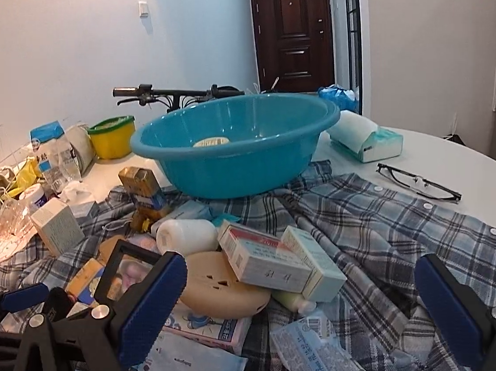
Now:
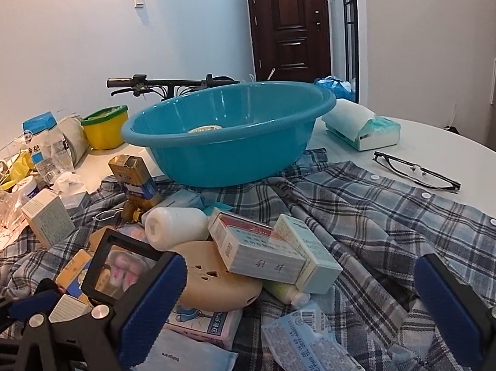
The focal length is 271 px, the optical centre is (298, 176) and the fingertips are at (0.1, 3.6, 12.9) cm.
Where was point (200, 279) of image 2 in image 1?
[212, 288]
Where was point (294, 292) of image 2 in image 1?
[300, 301]
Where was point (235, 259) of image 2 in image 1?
[245, 270]
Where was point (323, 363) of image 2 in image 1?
[328, 367]
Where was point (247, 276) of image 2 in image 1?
[256, 286]
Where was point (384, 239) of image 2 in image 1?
[387, 249]
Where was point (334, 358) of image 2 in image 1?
[339, 362]
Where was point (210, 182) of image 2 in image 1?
[218, 194]
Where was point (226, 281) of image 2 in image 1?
[235, 290]
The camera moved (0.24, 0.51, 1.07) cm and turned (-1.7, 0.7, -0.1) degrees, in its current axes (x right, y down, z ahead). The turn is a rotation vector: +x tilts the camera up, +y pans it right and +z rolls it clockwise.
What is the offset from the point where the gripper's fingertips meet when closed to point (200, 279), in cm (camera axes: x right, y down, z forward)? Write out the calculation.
Same point in image 1: (212, 288)
Lens distortion: too large to triangulate
Estimated depth ~ 17.6 cm
Right of the camera ~ -7.0 cm
Down from the camera ~ 7.4 cm
Offset = (right, down, depth) - fingertips = (-7.0, 7.4, 17.6) - (0.1, 3.6, 12.9) = (-7.1, 3.8, 4.7) cm
Between the fingers? no
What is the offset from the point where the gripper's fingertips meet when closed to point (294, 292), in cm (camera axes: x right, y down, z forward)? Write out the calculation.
Same point in image 1: (300, 301)
Lens distortion: small
Corrected for the turn = (300, 301) rotated by (1.7, -0.7, 0.1) degrees = (296, 291)
Disparity in x = 296 - 294 = 2 px, too small to triangulate
Estimated depth ~ 19.5 cm
Right of the camera ~ -0.3 cm
Down from the camera ~ 9.0 cm
Offset = (right, down, depth) - fingertips = (-0.3, 9.0, 19.5) - (0.1, 3.6, 12.9) = (-0.4, 5.4, 6.6) cm
Between the fingers? no
